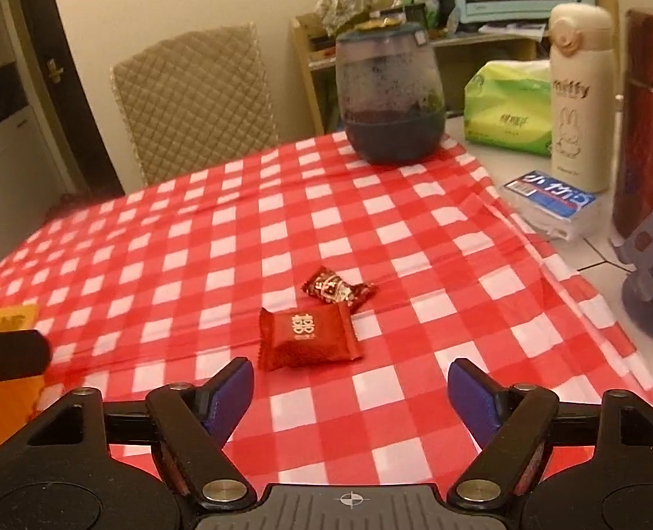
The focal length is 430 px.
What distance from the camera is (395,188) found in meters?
0.459

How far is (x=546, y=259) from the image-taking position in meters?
0.312

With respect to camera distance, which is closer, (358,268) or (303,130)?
(358,268)

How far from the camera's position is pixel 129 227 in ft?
1.786

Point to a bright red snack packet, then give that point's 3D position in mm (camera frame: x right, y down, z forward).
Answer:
(307,338), at (-13, 48, 282)

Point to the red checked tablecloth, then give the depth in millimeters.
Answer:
(213,232), 468 millimeters

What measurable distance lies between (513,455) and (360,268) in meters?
0.299

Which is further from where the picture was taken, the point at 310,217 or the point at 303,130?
the point at 303,130

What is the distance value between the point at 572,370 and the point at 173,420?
241 millimetres

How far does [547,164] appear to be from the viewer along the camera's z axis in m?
0.448

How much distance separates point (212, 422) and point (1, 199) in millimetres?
2887

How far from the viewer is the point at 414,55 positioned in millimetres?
432

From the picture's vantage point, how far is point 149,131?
43.99 inches

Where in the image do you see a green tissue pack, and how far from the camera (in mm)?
(509, 108), 466 mm

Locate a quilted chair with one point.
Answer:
(196, 99)

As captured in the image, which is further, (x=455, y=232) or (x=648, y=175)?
(x=455, y=232)

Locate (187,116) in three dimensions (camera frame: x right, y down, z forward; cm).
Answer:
(-39.3, -41.4, 111.9)

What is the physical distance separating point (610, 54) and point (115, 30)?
1.399 metres

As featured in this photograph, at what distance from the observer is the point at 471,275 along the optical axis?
32.0 centimetres

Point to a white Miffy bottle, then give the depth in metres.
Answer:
(581,94), 0.322 metres

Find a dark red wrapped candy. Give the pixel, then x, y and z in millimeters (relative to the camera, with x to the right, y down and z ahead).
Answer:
[338, 289], at (9, 18, 326)

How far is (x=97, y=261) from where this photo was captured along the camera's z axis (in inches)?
19.03

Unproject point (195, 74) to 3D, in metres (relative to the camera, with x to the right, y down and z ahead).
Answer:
(-0.365, -0.520, 1.068)
